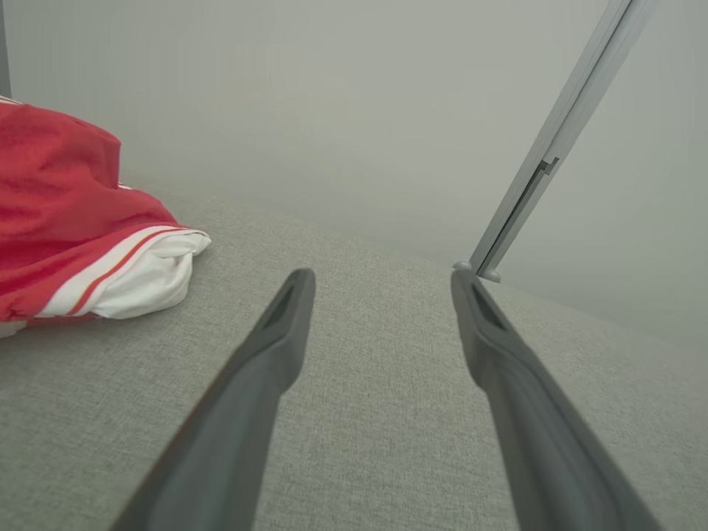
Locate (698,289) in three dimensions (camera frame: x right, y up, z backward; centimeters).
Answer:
(75.2, -5.5, -69.5)

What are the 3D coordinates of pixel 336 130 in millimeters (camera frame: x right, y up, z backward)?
(-32, 253, -669)

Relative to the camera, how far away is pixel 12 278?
20.2cm

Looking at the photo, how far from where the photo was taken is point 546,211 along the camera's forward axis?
2.233 ft

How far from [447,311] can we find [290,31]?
0.538 metres

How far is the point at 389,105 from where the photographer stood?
0.629 metres

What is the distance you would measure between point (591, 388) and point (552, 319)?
0.362 ft

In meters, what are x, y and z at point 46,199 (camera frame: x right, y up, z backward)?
(-0.173, 0.037, -0.214)

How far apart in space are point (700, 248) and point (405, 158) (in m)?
0.637

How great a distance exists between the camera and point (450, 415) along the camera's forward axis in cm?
25.6

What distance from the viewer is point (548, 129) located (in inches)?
23.64

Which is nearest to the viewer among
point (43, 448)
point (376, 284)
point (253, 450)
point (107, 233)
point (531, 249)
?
point (253, 450)

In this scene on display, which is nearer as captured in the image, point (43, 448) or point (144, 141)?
point (43, 448)

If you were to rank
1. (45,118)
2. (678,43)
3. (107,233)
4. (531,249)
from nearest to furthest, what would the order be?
(45,118) → (107,233) → (678,43) → (531,249)

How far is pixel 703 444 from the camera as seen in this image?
0.297 meters

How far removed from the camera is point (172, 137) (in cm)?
73.3

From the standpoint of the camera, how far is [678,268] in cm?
67.9

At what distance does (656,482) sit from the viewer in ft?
0.818

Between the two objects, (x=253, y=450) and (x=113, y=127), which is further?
(x=113, y=127)

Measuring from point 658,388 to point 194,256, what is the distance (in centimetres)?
48.9

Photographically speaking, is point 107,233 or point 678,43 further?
point 678,43

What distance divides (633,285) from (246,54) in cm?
90.3

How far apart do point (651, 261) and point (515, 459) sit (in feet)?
2.843
